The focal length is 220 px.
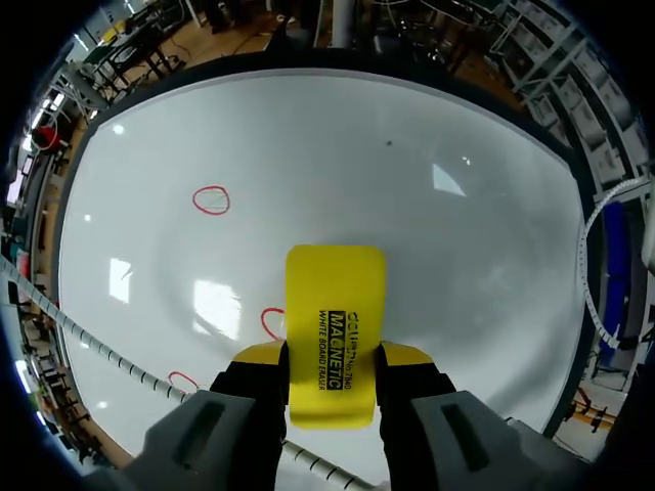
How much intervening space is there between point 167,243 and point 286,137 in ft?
0.436

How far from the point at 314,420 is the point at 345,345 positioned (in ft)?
0.156

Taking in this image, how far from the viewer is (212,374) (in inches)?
5.16

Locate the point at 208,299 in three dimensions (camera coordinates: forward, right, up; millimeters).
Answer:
(138, -93, -36)

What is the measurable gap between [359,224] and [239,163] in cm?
10.6

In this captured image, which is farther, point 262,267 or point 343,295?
point 262,267

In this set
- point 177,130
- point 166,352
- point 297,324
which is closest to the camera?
point 297,324

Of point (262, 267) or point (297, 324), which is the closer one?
point (297, 324)

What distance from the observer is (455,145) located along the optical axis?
158 mm

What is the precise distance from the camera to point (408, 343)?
0.139 metres

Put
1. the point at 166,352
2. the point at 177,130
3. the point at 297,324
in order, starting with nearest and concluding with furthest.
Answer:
the point at 297,324 → the point at 166,352 → the point at 177,130

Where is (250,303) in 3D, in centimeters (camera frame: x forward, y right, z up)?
(13.9, -5.8, -3.7)

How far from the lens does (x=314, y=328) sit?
0.300ft

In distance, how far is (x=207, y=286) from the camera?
13.9cm

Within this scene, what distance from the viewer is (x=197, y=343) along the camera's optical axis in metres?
0.134

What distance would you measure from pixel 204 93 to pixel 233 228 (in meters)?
0.176

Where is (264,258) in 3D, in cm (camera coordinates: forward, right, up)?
(14.3, -4.7, -0.5)

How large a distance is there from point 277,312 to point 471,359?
16.2 centimetres

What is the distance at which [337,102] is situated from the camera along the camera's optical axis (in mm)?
159

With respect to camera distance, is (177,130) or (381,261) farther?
(177,130)

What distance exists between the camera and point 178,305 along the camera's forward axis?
137 millimetres

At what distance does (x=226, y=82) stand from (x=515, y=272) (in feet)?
1.161

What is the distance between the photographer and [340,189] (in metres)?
0.150
